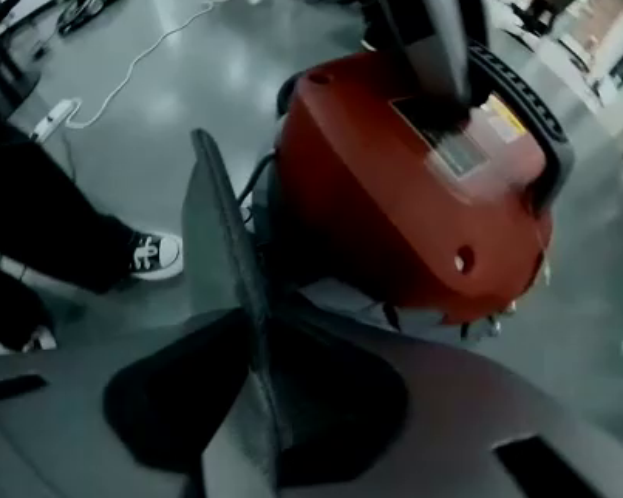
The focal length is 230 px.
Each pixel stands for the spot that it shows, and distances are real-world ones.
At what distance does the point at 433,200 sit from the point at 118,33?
5.738 feet

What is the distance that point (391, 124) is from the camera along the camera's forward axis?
110 millimetres

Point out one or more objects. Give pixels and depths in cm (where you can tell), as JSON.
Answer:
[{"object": "thin grey sheet", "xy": [226, 254]}, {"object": "red lid", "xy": [381, 208], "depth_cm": 9.5}]

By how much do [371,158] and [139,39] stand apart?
4.791 ft

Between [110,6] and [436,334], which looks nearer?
[436,334]

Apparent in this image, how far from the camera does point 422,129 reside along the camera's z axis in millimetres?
115

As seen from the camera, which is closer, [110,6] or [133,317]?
[133,317]

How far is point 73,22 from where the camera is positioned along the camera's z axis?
1.969ft

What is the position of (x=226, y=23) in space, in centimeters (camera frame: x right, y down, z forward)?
(-37.6, -111.3, 77.1)

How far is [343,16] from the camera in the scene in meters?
0.915

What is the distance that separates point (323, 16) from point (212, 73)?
78.3cm

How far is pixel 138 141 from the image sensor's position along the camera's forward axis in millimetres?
547

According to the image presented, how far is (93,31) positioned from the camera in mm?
666

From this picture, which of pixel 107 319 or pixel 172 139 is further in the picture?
pixel 172 139

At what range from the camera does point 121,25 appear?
70.0 cm

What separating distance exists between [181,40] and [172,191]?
860mm

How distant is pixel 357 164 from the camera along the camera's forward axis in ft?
0.324

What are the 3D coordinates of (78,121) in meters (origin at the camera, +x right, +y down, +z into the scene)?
(-0.878, -0.450, 0.518)
